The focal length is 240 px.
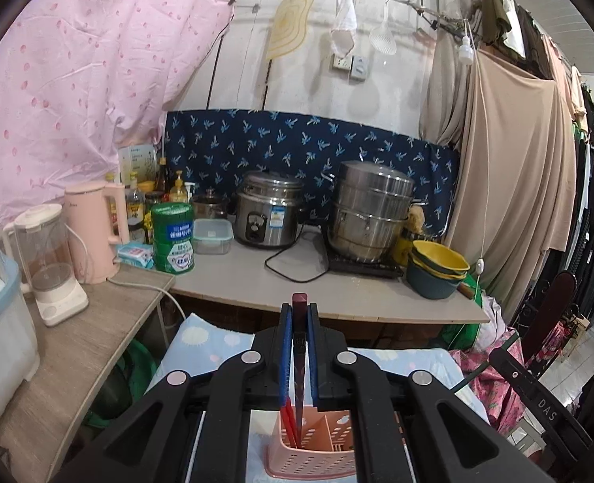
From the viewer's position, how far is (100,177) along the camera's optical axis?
0.640m

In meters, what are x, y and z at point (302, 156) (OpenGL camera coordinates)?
(0.024, 0.372, -1.022)

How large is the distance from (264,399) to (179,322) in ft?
2.832

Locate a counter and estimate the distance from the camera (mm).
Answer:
(338, 294), 694 mm

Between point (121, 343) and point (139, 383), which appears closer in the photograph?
point (121, 343)

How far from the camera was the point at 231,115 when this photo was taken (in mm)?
952

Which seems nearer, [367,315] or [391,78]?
[367,315]

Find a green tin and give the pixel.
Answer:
(173, 237)

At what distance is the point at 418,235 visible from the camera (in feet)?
2.957

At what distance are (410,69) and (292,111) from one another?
693 mm

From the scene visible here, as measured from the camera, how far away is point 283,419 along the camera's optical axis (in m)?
0.212

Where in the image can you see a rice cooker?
(269, 213)

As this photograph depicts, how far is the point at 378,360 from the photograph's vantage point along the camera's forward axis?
49.0 cm

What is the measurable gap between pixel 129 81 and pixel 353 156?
99.6 cm

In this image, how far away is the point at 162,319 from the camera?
0.618m

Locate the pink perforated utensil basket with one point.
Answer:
[314, 461]

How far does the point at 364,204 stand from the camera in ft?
2.419

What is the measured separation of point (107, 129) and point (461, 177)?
4.877 ft

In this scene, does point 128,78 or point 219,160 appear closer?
point 128,78

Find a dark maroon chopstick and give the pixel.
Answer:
(299, 370)

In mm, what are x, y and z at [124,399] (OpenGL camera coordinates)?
(-488, -440, -445)

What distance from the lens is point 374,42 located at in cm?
73.7
